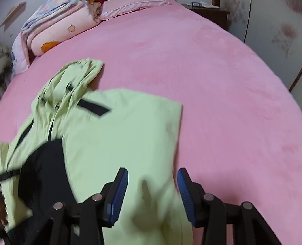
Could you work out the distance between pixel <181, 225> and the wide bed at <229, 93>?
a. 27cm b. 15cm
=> a
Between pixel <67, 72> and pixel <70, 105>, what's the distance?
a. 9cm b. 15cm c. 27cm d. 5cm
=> b
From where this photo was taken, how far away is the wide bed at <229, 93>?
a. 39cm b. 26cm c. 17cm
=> b
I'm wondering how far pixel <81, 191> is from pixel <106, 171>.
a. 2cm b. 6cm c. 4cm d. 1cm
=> b
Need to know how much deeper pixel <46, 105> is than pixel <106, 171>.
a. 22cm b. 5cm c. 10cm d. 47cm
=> c
